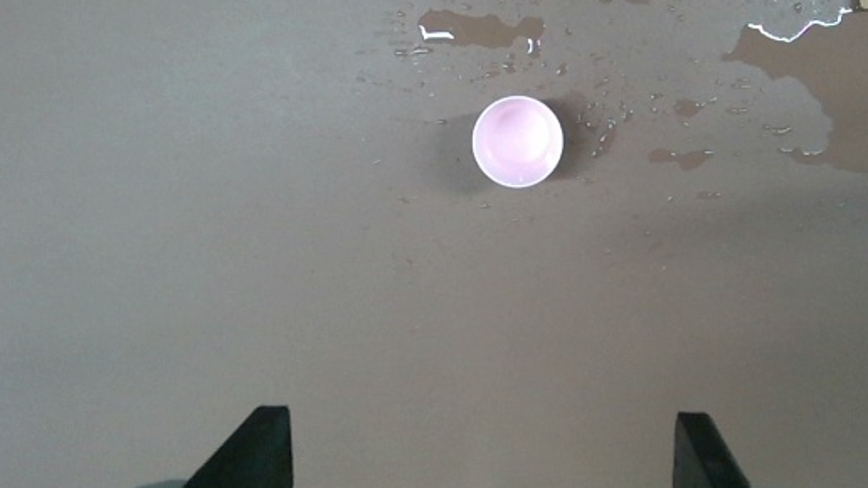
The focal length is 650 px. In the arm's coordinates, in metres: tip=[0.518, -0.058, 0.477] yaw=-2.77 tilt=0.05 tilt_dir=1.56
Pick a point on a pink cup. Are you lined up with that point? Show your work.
Pink cup: pixel (517, 140)
Spot straight below the gripper: (524, 198)
Gap right in the picture ≈ -0.004 m
Gap up in the picture ≈ 0.058 m
Picture right, in the arm's axes = (cos(yaw), sin(yaw)) = (cos(-2.77), sin(-2.77)) = (-0.932, -0.363)
Picture up, in the arm's axes = (-sin(yaw), cos(yaw)) = (0.363, -0.932)
Move = gap right × picture right + gap up × picture up = -0.004 × (-0.932, -0.363) + 0.058 × (0.363, -0.932) = (0.025, -0.053) m
Target = tip + move = (0.518, -0.058) + (0.025, -0.053) = (0.543, -0.111) m
Distance to move = √(0.025² + (-0.053)²) = 0.059 m
Lined up (within 0.02 m)? 0.059 ≥ 0.02, so no
